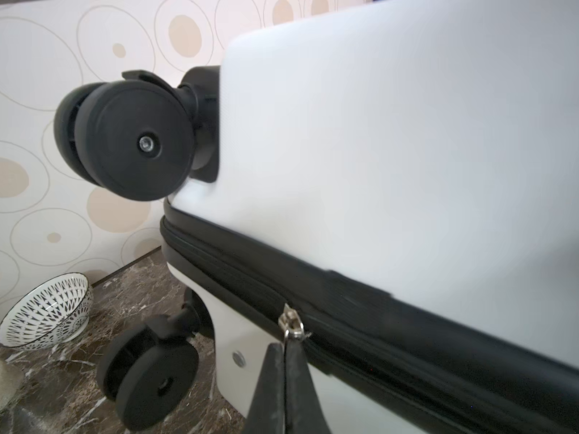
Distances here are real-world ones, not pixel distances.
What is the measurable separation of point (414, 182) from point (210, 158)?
10.5 centimetres

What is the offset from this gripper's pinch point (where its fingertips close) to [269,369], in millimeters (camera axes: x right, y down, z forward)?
(-4, -5, -19)

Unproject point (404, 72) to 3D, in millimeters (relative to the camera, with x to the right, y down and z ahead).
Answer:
(34, -40, 72)

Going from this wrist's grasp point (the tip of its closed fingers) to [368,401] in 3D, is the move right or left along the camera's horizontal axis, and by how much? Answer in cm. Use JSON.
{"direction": "right", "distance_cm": 3.1}

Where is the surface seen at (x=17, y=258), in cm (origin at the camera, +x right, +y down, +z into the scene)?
(-45.5, 6.6, 39.4)

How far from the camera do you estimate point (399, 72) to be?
73 mm

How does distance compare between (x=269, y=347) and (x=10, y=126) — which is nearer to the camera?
(x=269, y=347)

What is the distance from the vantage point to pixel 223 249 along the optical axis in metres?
0.130

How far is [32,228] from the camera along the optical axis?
0.392 metres

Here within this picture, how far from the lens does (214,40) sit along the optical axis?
46.2cm

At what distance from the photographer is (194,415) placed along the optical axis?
0.281 meters

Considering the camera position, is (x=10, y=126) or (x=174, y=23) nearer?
(x=10, y=126)

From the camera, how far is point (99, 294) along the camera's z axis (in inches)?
16.92

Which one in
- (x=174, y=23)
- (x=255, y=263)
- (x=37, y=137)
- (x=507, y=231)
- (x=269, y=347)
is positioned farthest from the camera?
(x=174, y=23)

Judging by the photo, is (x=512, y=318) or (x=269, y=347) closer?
(x=512, y=318)

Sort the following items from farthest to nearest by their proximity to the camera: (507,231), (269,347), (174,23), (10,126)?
(174,23), (10,126), (269,347), (507,231)

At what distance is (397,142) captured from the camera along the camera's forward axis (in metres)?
0.076

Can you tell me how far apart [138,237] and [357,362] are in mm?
543

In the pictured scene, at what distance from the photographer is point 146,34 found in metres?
0.393

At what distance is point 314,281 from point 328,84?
69 millimetres

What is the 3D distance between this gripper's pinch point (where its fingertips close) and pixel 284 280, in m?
0.027

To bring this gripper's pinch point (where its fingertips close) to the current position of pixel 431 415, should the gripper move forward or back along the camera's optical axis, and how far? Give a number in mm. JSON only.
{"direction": "back", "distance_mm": 20}

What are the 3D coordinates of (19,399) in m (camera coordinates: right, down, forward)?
(-0.362, 0.229, 0.314)

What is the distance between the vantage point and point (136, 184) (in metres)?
0.127

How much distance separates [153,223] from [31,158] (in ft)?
0.693

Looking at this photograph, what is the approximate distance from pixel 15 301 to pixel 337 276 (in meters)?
0.602

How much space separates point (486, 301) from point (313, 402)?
0.175ft
